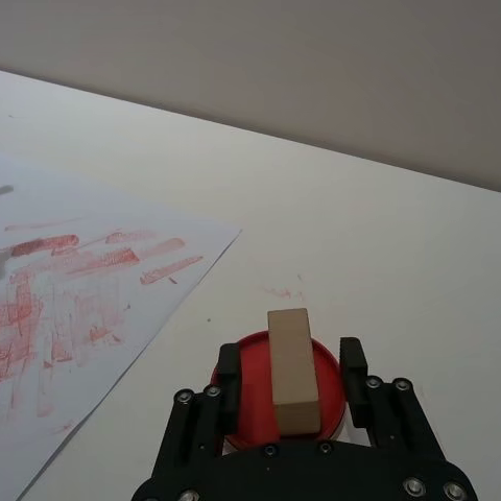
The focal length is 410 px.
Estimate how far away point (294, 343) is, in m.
0.168
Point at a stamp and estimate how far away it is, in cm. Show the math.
Pixel: (292, 367)
Opposite edges: (271, 374), (316, 370)
Apparent size = sqrt((316 - 271)^2 + (374 - 370)^2) = 45 px
Physical size: about 1.8 cm
Depth = focal length * physical size / apparent size = 410 * 1.8 / 45 = 16.4 cm
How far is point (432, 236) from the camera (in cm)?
30.0
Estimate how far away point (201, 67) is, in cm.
39.9
